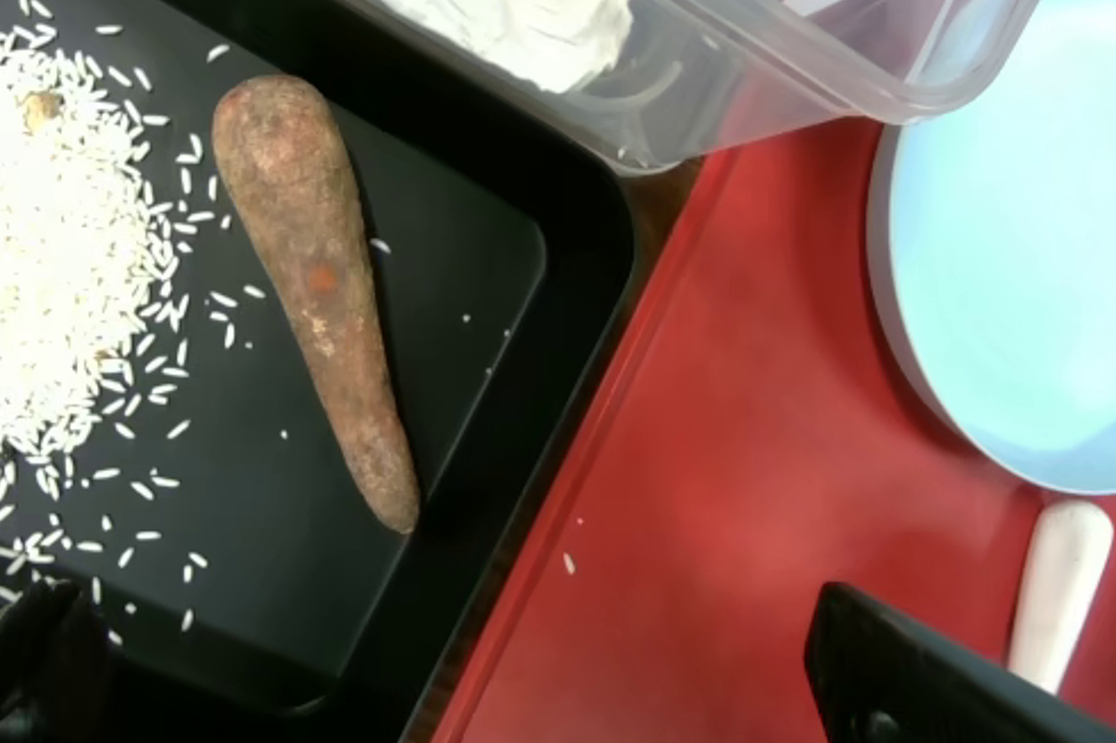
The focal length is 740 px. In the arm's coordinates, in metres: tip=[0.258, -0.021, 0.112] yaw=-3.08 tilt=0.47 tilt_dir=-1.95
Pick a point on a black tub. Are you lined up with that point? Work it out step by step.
Black tub: pixel (285, 687)
Going straight down, the gripper lands at: (366, 473)
Offset right in the image ≈ -0.021 m
Offset up in the image ≈ -0.066 m
Image right, in the arm's axes = (cos(yaw), sin(yaw)) = (cos(-3.08), sin(-3.08)) = (-0.998, -0.062)
Image up, in the arm's axes = (-sin(yaw), cos(yaw)) = (0.062, -0.998)
Move = offset right × image right + offset up × image up = -0.021 × (-0.998, -0.062) + (-0.066) × (0.062, -0.998) = (0.017, 0.067) m
Goal = tip + move = (0.258, -0.021) + (0.017, 0.067) = (0.275, 0.046) m
Distance to move = √(0.017² + 0.067²) = 0.069 m
Lined up (within 0.02 m)? 0.069 ≥ 0.02, so no
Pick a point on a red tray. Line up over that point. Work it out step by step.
Red tray: pixel (764, 476)
Going straight down, the gripper lands at: (366, 473)
Offset right in the image ≈ 0.134 m
Offset up in the image ≈ -0.007 m
Image right, in the arm's axes = (cos(yaw), sin(yaw)) = (cos(-3.08), sin(-3.08)) = (-0.998, -0.062)
Image up, in the arm's axes = (-sin(yaw), cos(yaw)) = (0.062, -0.998)
Move = offset right × image right + offset up × image up = 0.134 × (-0.998, -0.062) + (-0.007) × (0.062, -0.998) = (-0.134, -0.001) m
Goal = tip + move = (0.258, -0.021) + (-0.134, -0.001) = (0.124, -0.022) m
Distance to move = √((-0.134)² + (-0.001)²) = 0.134 m
Lined up before the move (within 0.02 m)? 0.134 ≥ 0.02, so no
